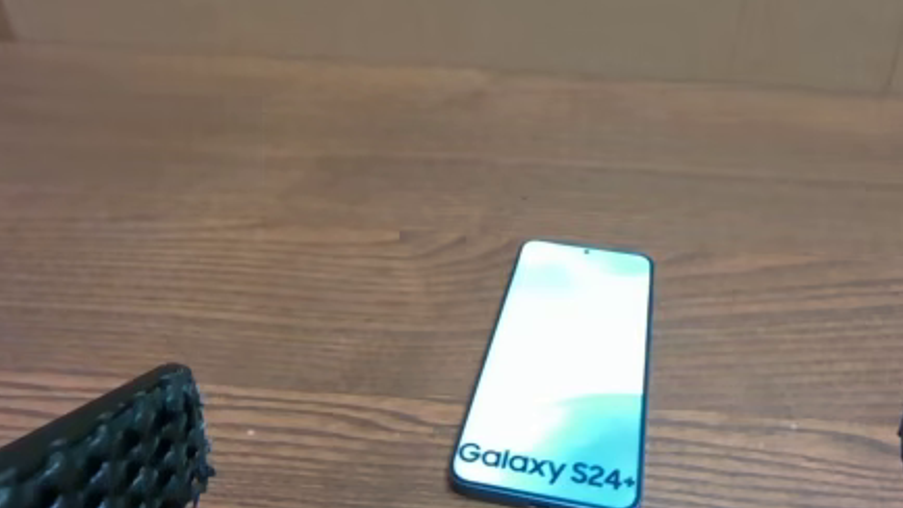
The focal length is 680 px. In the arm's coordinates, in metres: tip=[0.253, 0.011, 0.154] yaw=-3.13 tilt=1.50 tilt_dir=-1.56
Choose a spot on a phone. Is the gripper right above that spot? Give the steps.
Phone: pixel (548, 448)
Spot straight below the gripper: below the image
Error right in the image ≈ 0.016 m
Error up in the image ≈ 0.111 m
Image right, in the arm's axes = (cos(yaw), sin(yaw)) = (cos(-3.13), sin(-3.13)) = (-1.000, -0.012)
Image up, in the arm's axes = (-sin(yaw), cos(yaw)) = (0.012, -1.000)
Move = error right * image right + error up * image up = 0.016 * (-1.000, -0.012) + 0.111 * (0.012, -1.000) = (-0.015, -0.111) m
Target = tip + move = (0.253, 0.011) + (-0.015, -0.111) = (0.238, -0.100) m
Length of the move = sqrt((-0.015)^2 + (-0.111)^2) = 0.112 m
Lined up (within 0.02 m)? 0.112 >= 0.02, so no
